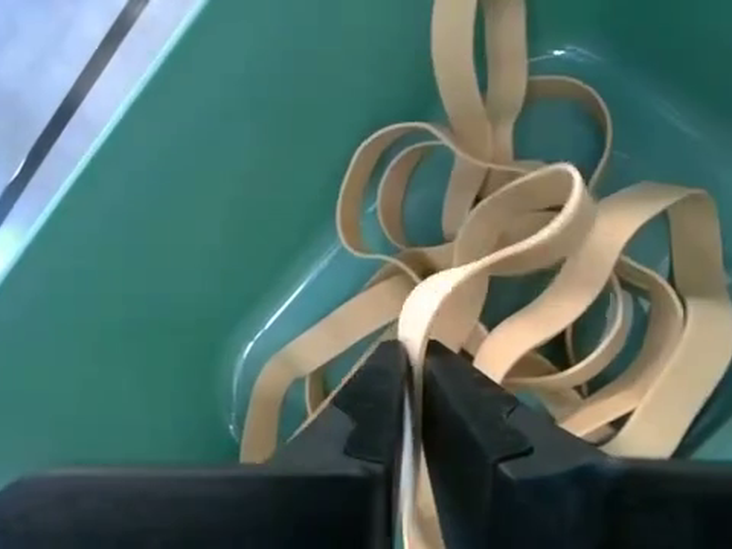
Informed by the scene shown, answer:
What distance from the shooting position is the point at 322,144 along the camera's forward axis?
0.616 feet

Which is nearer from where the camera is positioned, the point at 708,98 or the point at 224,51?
the point at 224,51

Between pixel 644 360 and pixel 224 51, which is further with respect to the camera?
pixel 644 360

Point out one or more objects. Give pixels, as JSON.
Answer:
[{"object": "tan rubber band", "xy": [490, 250]}]

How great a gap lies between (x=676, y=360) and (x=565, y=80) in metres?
0.110

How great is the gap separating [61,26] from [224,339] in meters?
1.856

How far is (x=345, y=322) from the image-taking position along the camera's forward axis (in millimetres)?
201

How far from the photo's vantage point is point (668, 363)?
16.4 centimetres

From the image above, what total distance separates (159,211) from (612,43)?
0.176 metres

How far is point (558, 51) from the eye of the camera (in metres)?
0.195

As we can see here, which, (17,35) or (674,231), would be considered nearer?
(674,231)

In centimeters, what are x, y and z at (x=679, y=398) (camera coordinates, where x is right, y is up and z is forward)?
(10.5, -4.2, 16.3)

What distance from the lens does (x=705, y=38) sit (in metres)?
0.155

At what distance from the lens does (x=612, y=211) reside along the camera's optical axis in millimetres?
156

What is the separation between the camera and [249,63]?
143 millimetres

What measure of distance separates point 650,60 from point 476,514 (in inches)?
7.18

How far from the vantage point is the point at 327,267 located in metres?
0.230

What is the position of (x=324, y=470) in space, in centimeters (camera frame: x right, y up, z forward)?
(-0.3, -1.4, 3.5)
